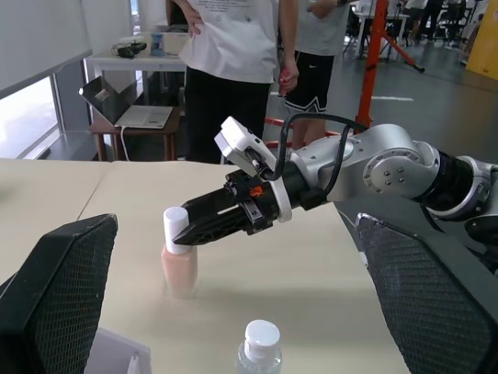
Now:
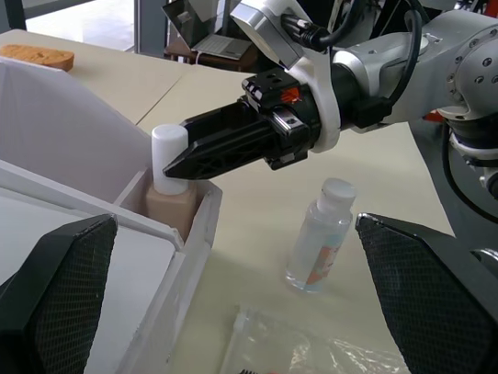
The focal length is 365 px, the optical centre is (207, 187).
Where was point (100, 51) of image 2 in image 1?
[13, 165]
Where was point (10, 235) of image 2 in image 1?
out of view
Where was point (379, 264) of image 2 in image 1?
on the gripper
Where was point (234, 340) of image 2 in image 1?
out of view
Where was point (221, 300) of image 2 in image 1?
out of view
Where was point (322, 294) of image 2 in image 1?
out of view
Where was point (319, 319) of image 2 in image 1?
out of view
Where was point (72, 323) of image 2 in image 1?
on the gripper
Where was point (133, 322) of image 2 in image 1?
out of view
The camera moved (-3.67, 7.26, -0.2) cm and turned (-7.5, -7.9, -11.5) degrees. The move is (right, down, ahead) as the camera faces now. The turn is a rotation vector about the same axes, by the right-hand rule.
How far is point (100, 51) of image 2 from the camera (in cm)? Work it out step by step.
Same point in image 1: (13, 165)
Lens distortion: small
Corrected for the turn = (13, 165) rotated by (7.5, 7.9, 11.5) degrees = (82, 87)
Parallax in y = 87 − 51 = 36 px
Pixels from centre = 87 − 187 = -100 px
Depth = (focal length × move down − pixels from centre × move ahead) ÷ parallax = (365 × 7.26 − (-100) × (-0.2)) ÷ 36 = (2649.9 − 20) ÷ 36 = 2629.9 ÷ 36 = 73.1 cm
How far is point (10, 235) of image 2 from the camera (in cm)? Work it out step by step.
Same point in image 1: out of view, so can't triangulate
Estimated depth ≈ 15.5 cm
